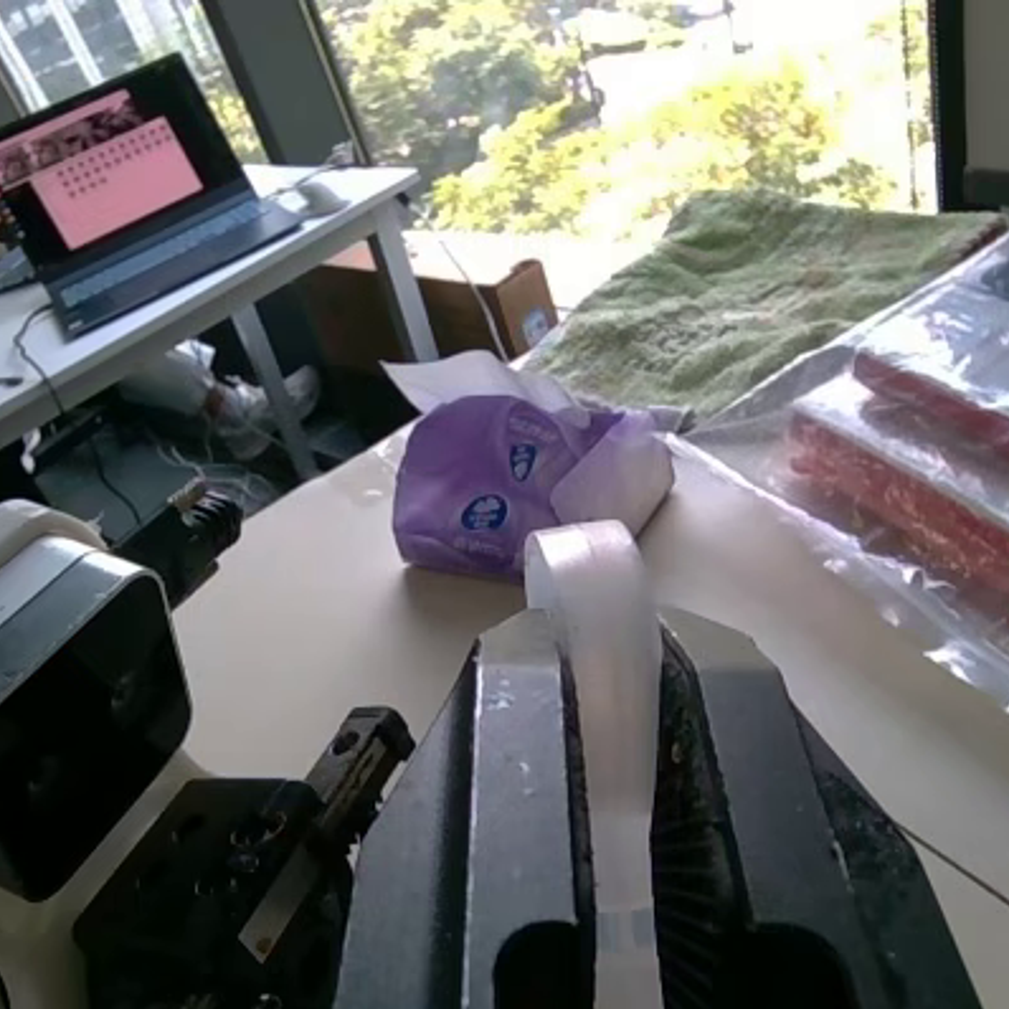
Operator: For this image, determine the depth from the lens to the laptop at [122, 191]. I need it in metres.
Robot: Close to 1.403 m.
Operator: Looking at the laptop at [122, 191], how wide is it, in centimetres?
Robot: The laptop at [122, 191]: about 32.6 cm.
